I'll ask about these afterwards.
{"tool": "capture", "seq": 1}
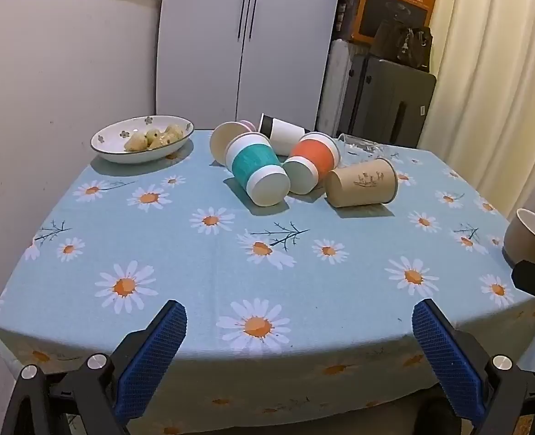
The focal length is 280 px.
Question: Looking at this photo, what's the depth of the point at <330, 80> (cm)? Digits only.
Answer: 153.4

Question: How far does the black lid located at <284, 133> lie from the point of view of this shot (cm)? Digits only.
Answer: 47.5

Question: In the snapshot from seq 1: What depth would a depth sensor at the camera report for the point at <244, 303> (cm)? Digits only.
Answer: 24.6

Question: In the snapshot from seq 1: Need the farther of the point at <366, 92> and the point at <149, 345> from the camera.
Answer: point at <366, 92>

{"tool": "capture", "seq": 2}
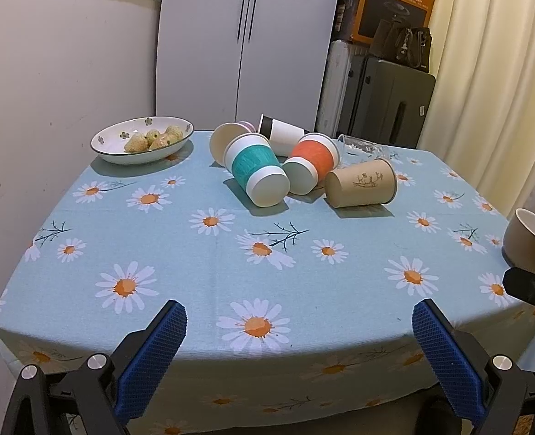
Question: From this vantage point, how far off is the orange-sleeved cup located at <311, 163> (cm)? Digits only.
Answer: 38.7

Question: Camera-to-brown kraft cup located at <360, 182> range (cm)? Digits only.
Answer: 36.1

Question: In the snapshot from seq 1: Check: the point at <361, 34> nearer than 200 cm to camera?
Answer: yes

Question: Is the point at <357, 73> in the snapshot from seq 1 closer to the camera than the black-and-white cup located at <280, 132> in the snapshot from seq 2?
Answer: no

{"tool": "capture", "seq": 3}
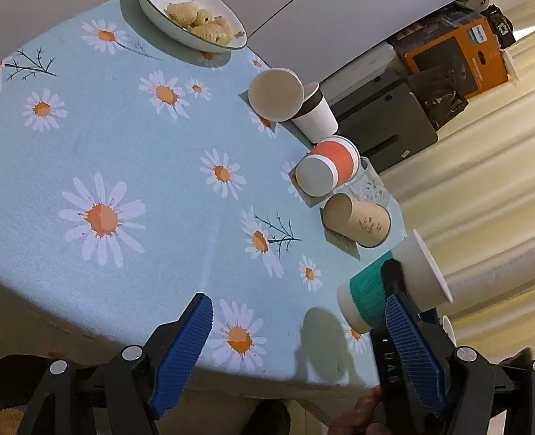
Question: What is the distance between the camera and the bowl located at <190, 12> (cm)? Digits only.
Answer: 30.1

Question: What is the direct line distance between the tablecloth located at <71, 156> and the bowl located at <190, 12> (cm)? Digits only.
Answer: 27.2

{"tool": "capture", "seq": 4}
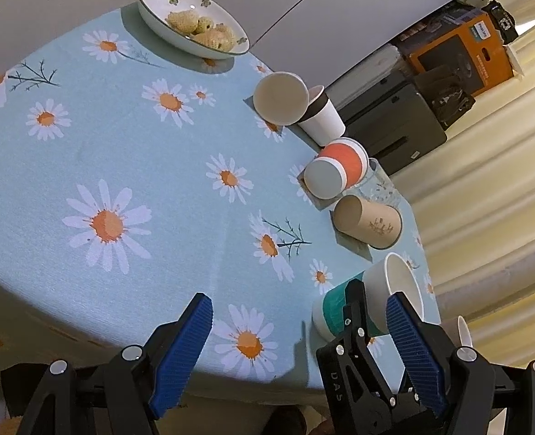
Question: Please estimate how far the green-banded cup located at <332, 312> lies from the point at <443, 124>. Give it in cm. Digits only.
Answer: 133.7

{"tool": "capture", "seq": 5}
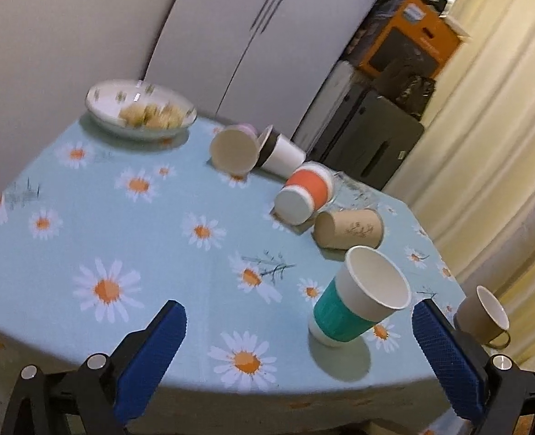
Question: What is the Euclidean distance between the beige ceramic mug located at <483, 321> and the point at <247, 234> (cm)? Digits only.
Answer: 39.5

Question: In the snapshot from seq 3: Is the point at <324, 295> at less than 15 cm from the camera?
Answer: no

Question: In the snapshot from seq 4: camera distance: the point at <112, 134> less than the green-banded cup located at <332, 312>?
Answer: yes

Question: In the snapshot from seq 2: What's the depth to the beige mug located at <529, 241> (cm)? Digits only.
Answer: 26.8

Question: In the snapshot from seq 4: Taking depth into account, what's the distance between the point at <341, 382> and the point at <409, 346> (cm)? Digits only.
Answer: 8.9

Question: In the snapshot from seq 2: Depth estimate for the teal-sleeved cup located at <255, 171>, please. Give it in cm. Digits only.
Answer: 35.2

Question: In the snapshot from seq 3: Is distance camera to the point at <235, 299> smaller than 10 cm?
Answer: no

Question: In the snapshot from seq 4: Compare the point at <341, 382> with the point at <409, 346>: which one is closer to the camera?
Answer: point at <409, 346>

